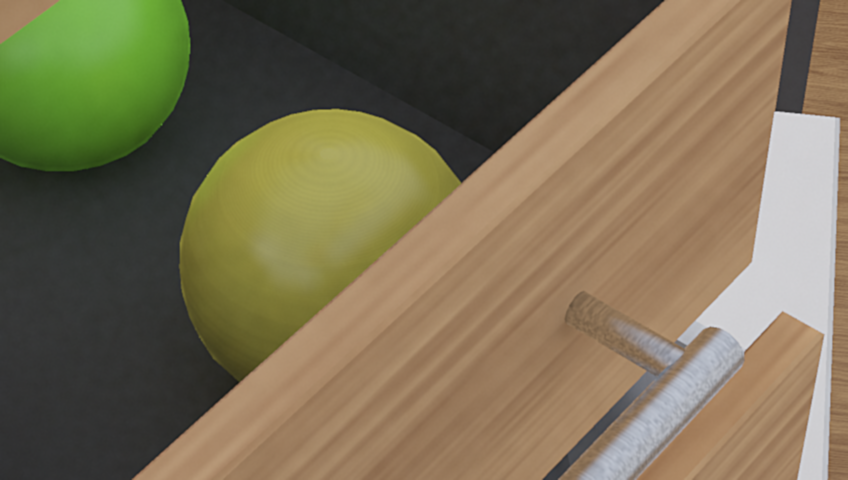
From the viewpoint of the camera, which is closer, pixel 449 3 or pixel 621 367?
pixel 621 367

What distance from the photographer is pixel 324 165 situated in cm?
52.1

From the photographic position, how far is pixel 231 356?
0.531 m

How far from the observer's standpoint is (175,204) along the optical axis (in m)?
0.605

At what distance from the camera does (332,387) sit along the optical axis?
443mm

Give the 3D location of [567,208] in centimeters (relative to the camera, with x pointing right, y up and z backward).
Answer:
(2.8, 0.6, -49.0)

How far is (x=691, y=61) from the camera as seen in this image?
1.658 ft

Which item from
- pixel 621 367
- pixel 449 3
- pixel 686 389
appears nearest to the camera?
pixel 686 389

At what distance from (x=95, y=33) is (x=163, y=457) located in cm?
17.3

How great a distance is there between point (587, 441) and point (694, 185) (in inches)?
4.48

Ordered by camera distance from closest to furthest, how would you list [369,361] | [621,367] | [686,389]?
1. [369,361]
2. [686,389]
3. [621,367]

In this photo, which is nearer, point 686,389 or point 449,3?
point 686,389

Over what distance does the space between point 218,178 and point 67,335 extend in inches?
2.70

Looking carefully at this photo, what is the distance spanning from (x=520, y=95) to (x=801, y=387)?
0.098 metres

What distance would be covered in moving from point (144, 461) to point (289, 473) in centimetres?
11.3

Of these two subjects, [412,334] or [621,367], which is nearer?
[412,334]

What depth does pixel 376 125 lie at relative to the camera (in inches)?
21.05

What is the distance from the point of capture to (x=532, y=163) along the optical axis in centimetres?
47.7

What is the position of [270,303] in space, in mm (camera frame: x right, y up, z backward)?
(-32, -13, -517)

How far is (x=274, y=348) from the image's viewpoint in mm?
521

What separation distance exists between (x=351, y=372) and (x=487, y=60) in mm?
169

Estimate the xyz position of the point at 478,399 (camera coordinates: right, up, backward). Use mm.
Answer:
(11, -32, -499)

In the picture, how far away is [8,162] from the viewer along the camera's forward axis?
615 millimetres
